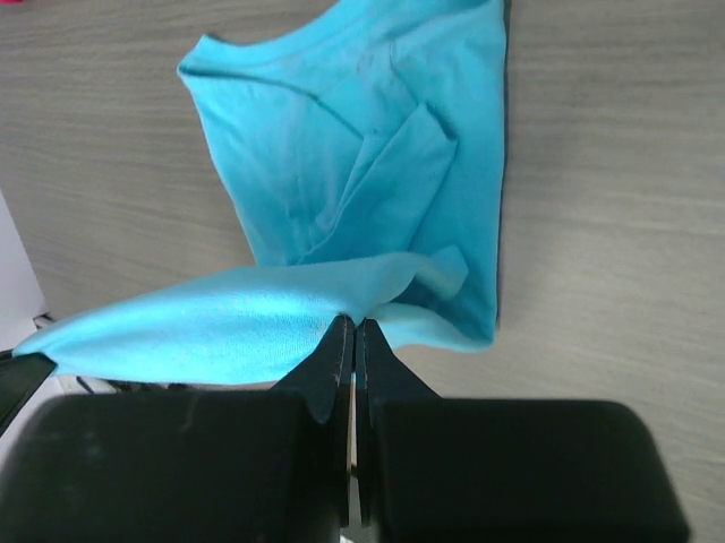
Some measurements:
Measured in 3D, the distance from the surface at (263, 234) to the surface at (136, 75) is 18 centimetres.
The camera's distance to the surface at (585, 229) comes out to 24 centimetres.
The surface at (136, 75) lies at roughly 37 centimetres from the camera.
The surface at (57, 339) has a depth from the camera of 24 centimetres.
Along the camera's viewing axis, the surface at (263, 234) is 35 centimetres out.
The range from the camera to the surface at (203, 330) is 19 centimetres.
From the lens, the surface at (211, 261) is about 42 centimetres away.
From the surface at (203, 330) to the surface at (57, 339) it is 11 centimetres.
